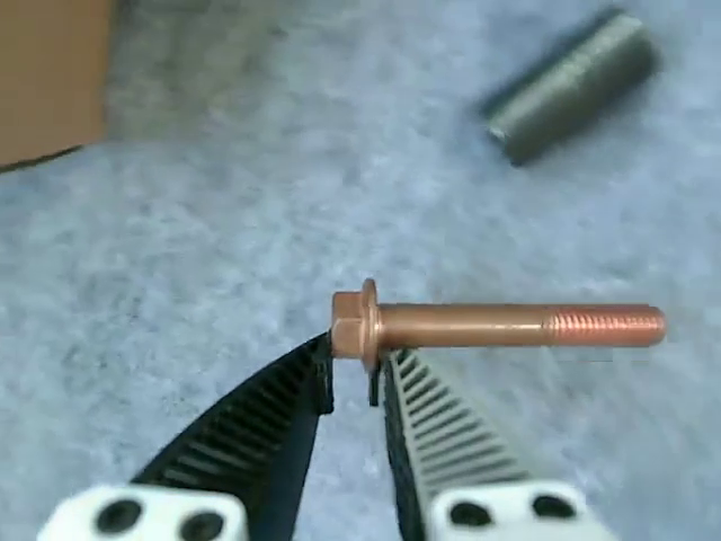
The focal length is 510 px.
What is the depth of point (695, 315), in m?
0.126
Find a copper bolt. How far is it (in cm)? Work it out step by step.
Location: (496, 327)
Edge pixels: (332, 324), (665, 324)
Span in the image = 665 - 332 = 333 px
Actual span ~ 7.2 cm
Distance from the camera = focal length * actual span / span in the image = 510 * 7.2 / 333 = 11.0 cm
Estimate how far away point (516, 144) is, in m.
0.114
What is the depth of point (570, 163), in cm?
11.6
